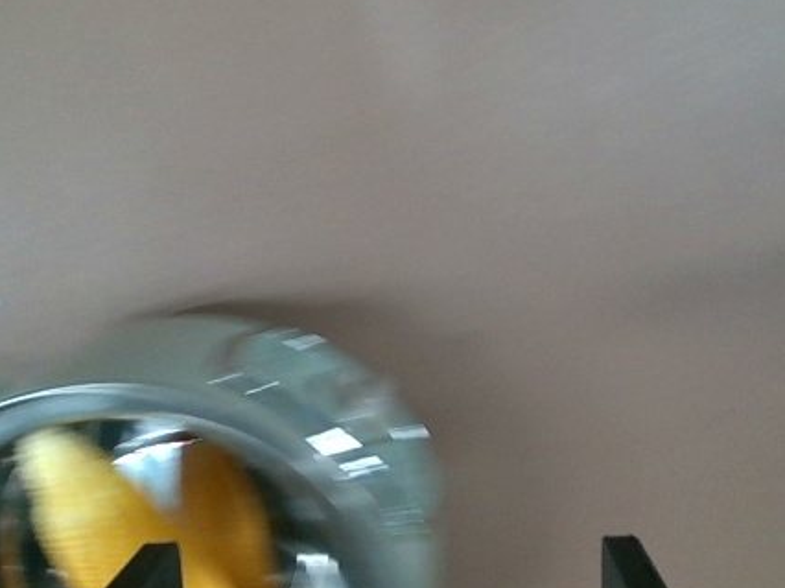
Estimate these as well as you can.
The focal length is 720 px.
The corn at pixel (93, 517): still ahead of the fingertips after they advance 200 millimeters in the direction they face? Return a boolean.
false
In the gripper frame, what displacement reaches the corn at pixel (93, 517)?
It's 128 millimeters left, 45 millimeters down and 116 millimeters forward.
